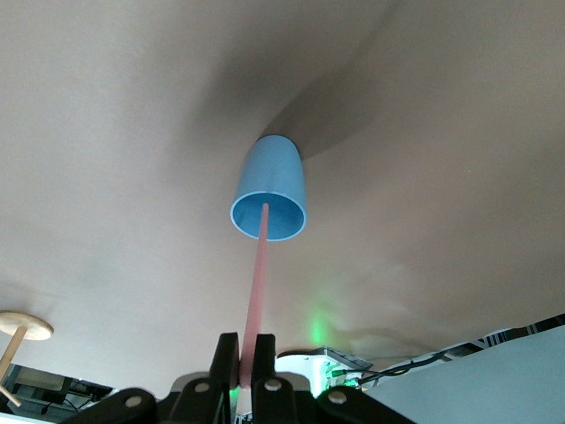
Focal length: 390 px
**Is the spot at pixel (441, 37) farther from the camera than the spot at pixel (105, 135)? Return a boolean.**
false

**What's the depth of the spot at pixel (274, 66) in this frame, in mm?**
380 millimeters

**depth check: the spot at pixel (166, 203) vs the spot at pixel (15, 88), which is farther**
the spot at pixel (166, 203)

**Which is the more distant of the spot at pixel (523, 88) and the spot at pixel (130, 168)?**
the spot at pixel (130, 168)

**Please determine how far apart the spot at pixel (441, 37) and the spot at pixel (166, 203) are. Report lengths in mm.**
392 millimeters

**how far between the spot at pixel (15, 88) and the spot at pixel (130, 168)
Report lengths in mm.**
149 millimeters

